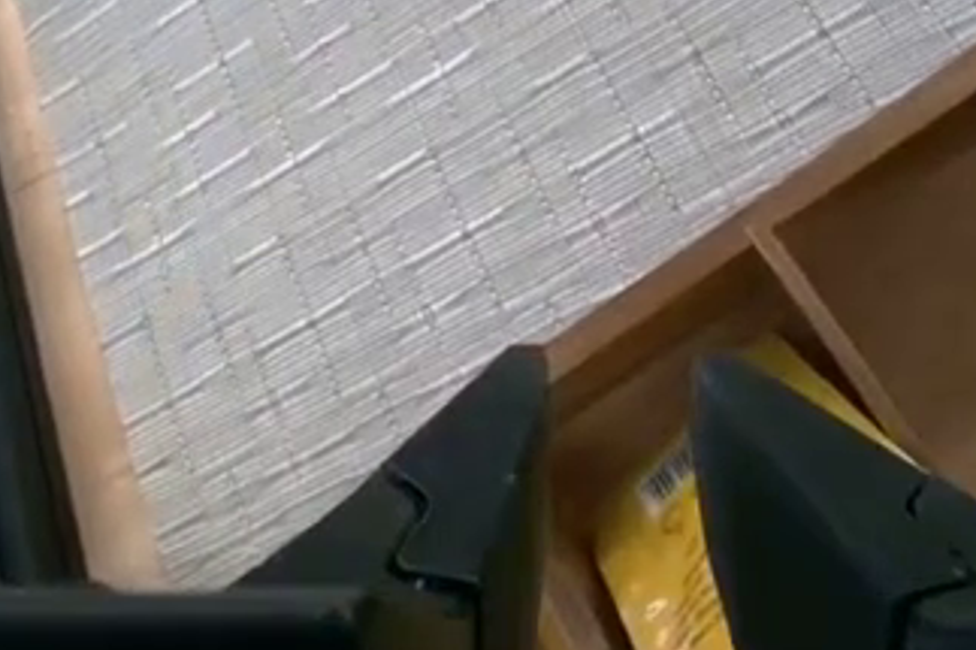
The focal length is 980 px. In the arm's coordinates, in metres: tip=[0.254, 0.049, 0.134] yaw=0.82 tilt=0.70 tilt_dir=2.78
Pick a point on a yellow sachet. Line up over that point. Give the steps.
Yellow sachet: at (675, 560)
Going straight down, the gripper lands at: (764, 464)
Gap right in the image ≈ -0.016 m
Gap up in the image ≈ -0.021 m
Image right, in the arm's axes = (cos(yaw), sin(yaw)) = (cos(0.82), sin(0.82)) = (0.682, 0.731)
Image up, in the arm's axes = (-sin(yaw), cos(yaw)) = (-0.731, 0.682)
Move = gap right × image right + gap up × image up = -0.016 × (0.682, 0.731) + (-0.021) × (-0.731, 0.682) = (0.004, -0.026) m
New position = tip + move = (0.254, 0.049) + (0.004, -0.026) = (0.258, 0.023) m
Length of the move = √(0.004² + (-0.026)²) = 0.026 m
Lined up before the move (within 0.02 m)? 0.026 ≥ 0.02, so no
